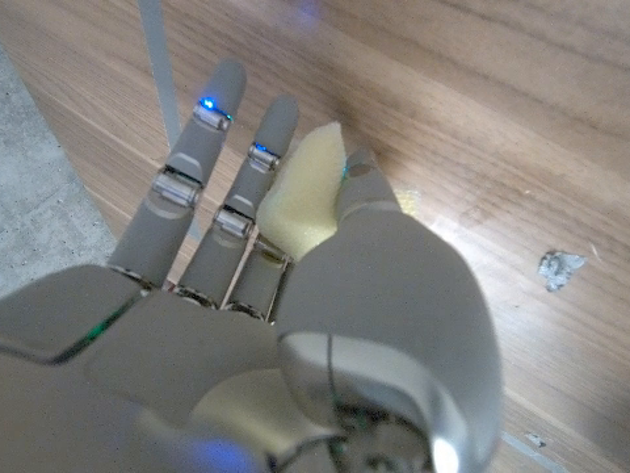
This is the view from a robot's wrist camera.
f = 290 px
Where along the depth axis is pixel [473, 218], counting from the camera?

Approx. 16.2 cm.

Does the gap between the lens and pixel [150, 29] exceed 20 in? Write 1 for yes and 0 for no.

0

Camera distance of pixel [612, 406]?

Approx. 21.0 cm.

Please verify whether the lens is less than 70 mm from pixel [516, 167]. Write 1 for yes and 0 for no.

0

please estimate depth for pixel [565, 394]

Approx. 22.4 cm.

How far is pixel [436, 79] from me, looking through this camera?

Approx. 12.7 cm.

